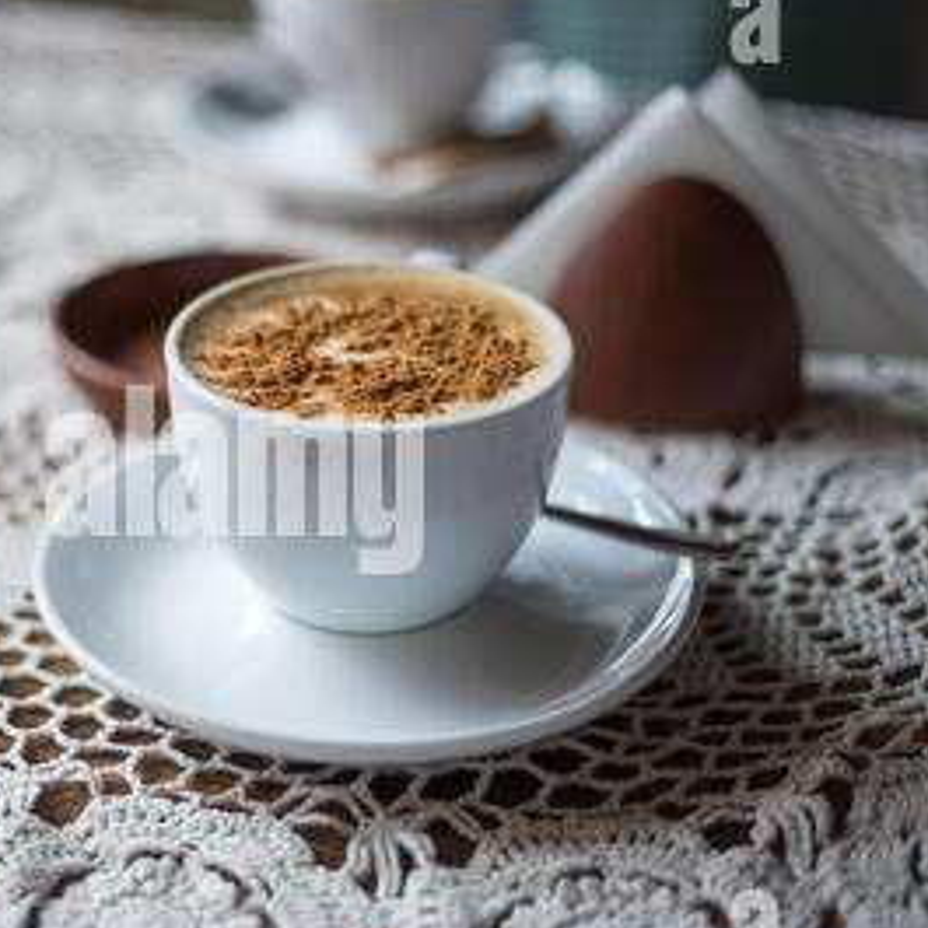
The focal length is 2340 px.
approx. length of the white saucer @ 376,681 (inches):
5.8
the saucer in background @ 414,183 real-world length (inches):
6.0
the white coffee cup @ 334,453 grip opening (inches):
3.4
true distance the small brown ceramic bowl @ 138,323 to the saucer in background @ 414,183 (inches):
4.7
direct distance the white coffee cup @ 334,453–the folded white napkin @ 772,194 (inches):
7.6
